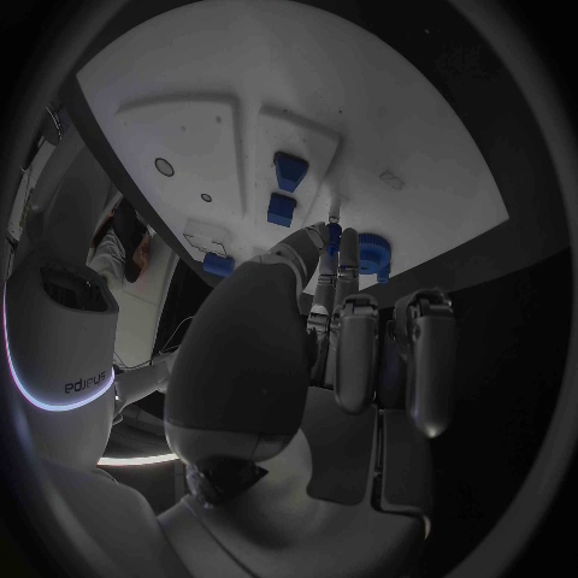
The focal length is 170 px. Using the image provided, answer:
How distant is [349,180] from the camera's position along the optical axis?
4.57 inches

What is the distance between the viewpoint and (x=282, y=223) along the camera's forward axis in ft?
0.472

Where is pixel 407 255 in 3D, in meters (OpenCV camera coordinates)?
(0.147, -0.035, 0.179)

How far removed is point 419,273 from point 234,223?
27.2 centimetres

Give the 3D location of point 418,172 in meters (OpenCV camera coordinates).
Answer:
(0.092, -0.068, 0.088)

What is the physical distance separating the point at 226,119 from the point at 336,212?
0.340 feet

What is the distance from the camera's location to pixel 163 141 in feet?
0.295

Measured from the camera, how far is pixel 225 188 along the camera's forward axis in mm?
140

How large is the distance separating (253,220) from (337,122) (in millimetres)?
141

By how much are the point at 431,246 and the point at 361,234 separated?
87mm

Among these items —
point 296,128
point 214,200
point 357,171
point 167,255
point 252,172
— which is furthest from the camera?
point 167,255

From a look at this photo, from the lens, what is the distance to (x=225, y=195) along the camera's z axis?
14.9 centimetres

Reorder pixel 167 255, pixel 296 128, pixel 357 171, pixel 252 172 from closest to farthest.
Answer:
pixel 296 128
pixel 357 171
pixel 252 172
pixel 167 255

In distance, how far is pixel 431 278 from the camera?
0.196m

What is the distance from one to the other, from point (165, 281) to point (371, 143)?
1.849m

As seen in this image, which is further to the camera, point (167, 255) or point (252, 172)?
point (167, 255)

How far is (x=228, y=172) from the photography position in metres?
0.122

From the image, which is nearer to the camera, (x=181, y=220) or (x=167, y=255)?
(x=181, y=220)

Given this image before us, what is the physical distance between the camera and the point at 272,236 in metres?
0.215

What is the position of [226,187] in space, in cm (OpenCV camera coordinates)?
(-6.1, -7.8, 13.8)

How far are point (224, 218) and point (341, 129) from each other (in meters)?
0.168

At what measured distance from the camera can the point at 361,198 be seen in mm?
128
